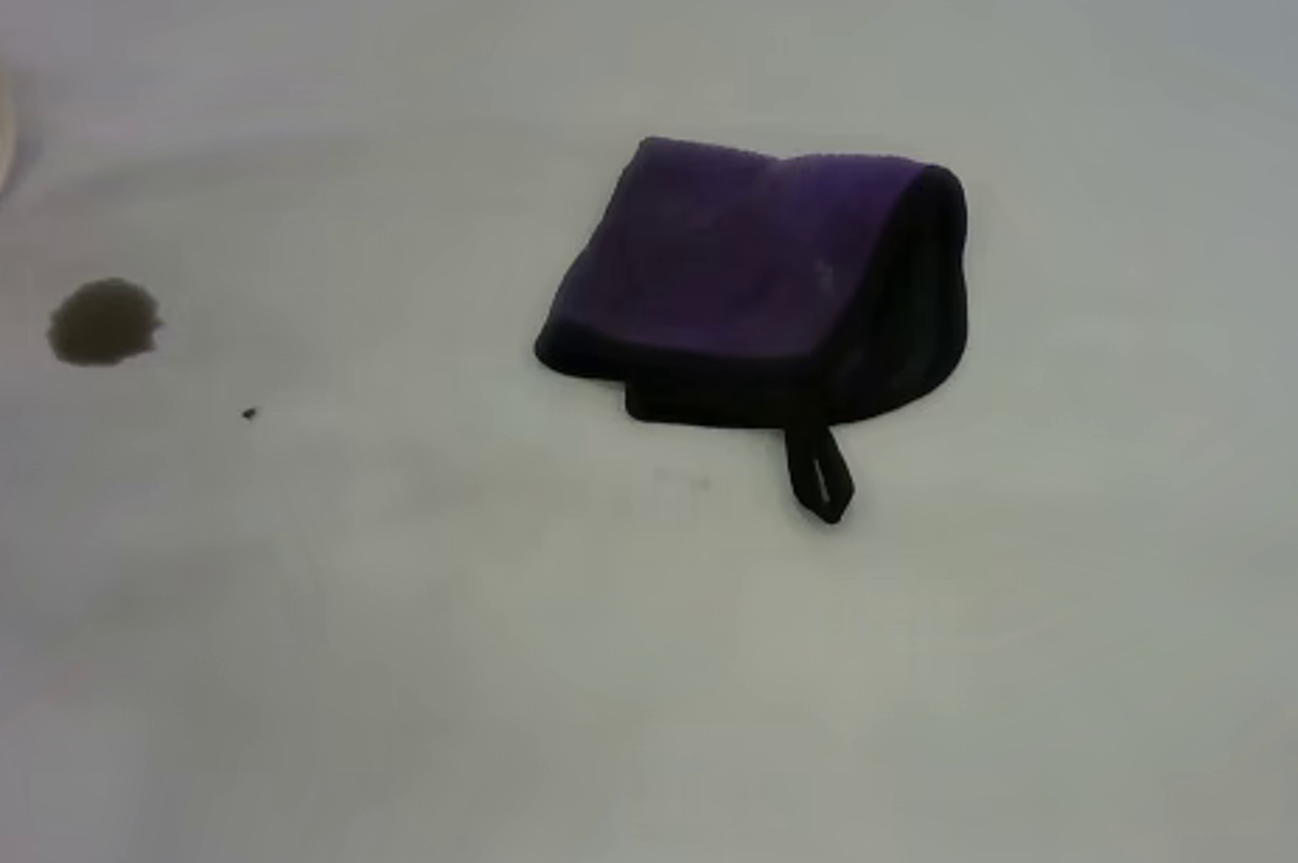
Quick one: tapping the stain to move it farther from the rag. left or right side, as seen in the image?
[a] left [b] right
=> b
Reading this image like a line of Arabic text, which would you reach first, the stain or the rag?
[a] the rag [b] the stain
=> a
